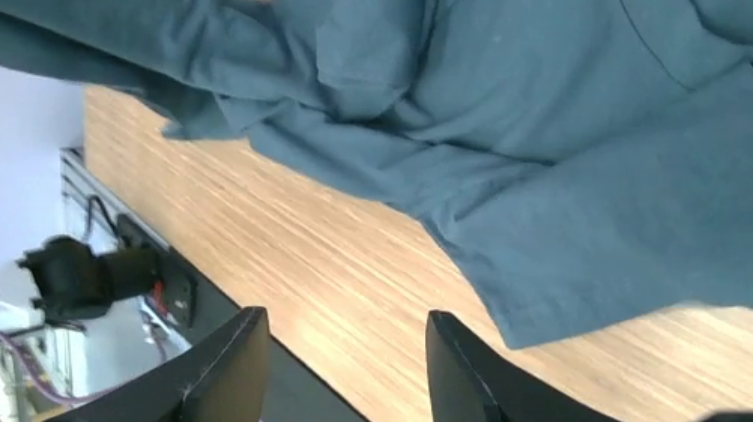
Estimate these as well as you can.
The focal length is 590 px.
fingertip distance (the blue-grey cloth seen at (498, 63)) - 24 cm
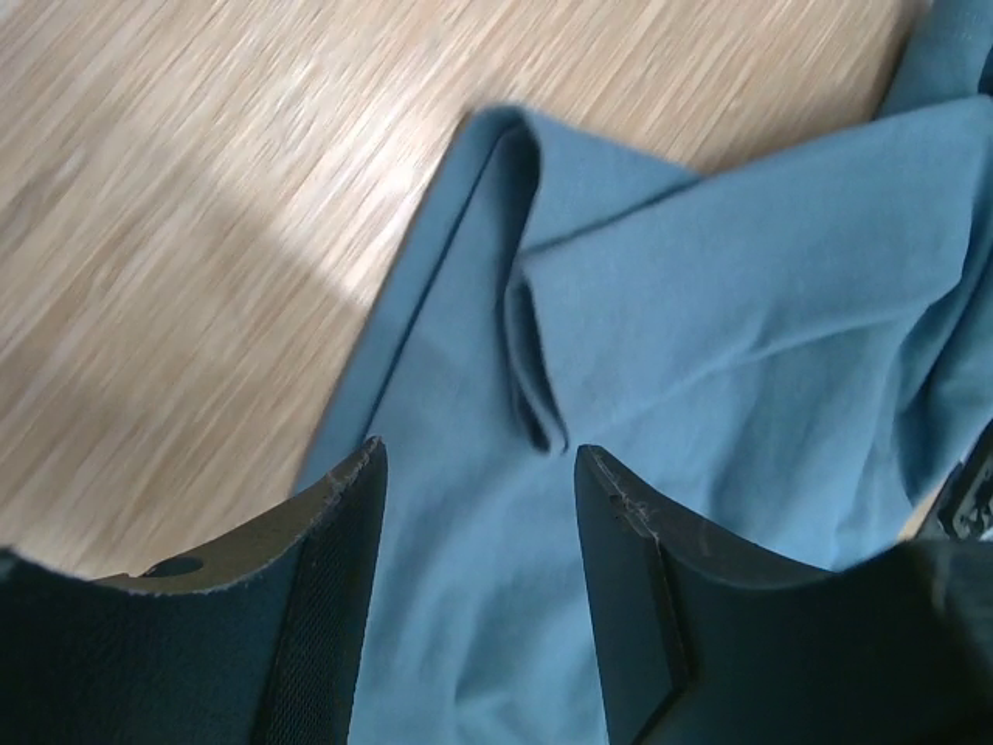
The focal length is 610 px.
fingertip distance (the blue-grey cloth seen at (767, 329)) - 15 cm
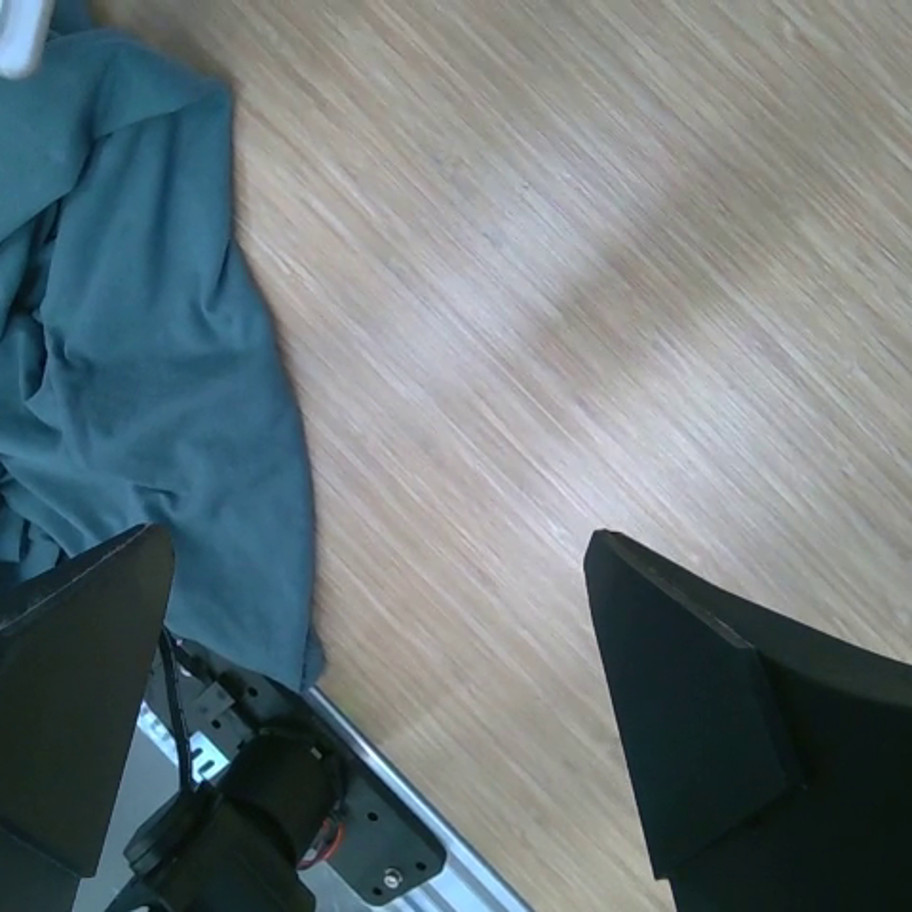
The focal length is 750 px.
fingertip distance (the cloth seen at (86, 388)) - 28 cm
